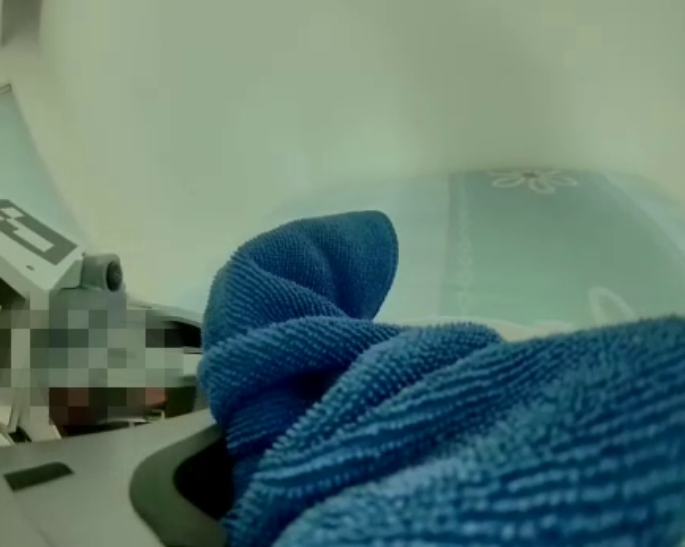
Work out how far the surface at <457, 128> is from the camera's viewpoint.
39.2 centimetres.
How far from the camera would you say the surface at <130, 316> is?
10.7 centimetres.
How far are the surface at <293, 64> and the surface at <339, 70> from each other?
10.6 centimetres.
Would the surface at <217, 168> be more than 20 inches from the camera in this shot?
Yes.
